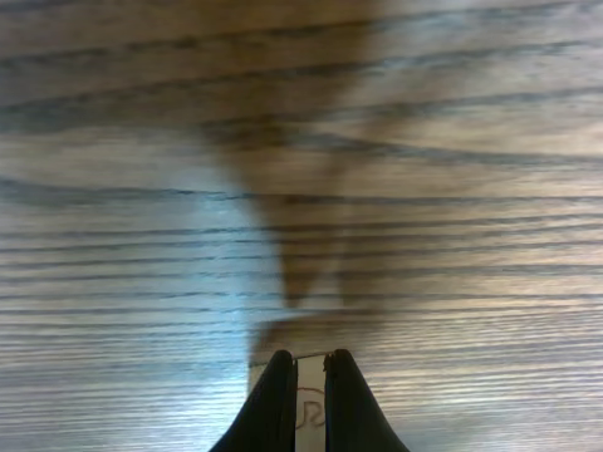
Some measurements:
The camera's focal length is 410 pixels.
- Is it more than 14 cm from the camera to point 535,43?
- No.
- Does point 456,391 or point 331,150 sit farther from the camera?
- Point 456,391, I'd say.
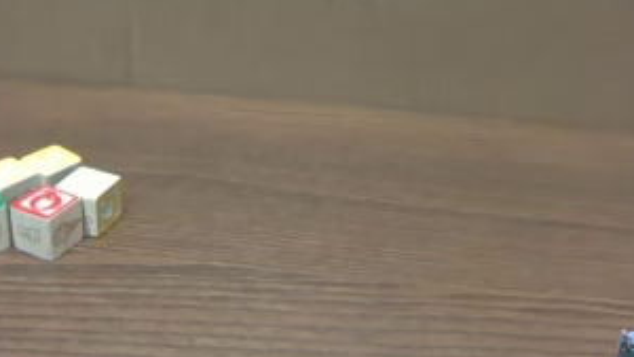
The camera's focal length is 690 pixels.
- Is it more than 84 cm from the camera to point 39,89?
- No.
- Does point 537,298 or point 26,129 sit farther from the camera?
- Point 26,129, I'd say.
